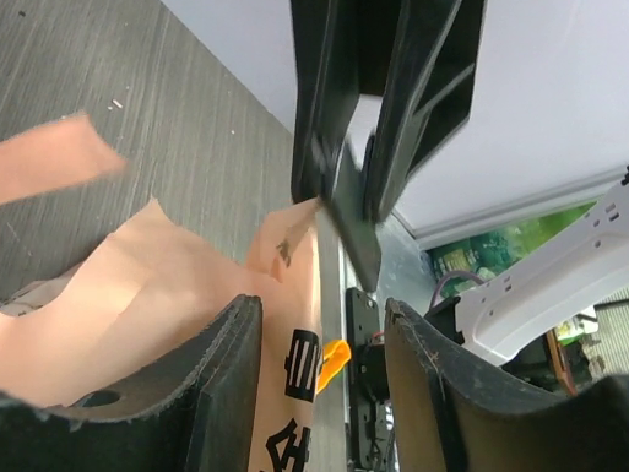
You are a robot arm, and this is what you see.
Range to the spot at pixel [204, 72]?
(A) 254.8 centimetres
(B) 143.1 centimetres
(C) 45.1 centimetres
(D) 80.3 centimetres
C
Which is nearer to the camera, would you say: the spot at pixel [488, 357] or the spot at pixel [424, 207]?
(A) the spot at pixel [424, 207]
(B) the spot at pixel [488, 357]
B
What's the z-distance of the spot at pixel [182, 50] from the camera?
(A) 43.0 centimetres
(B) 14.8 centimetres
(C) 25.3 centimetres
A
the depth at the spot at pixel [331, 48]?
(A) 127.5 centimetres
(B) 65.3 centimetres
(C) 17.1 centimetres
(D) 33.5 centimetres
C
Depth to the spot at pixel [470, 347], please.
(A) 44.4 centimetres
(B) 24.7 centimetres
A
